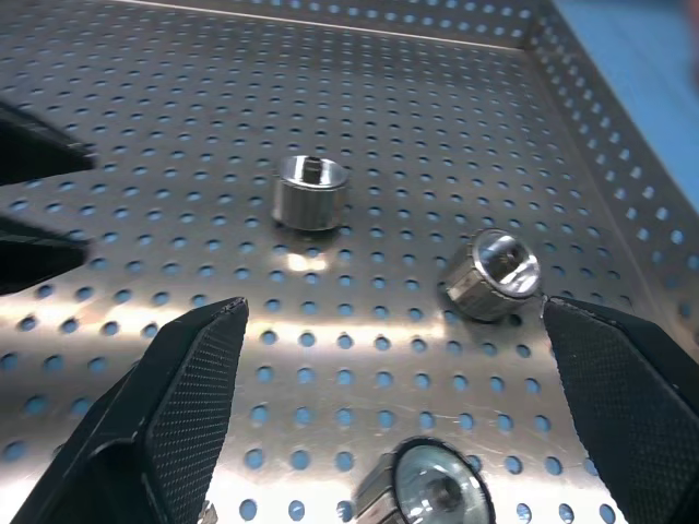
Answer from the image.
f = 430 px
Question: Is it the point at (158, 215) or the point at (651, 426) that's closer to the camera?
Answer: The point at (651, 426).

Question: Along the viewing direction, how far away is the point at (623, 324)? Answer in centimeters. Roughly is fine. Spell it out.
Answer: Eight centimetres.

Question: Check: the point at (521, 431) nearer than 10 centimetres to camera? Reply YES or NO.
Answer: NO.

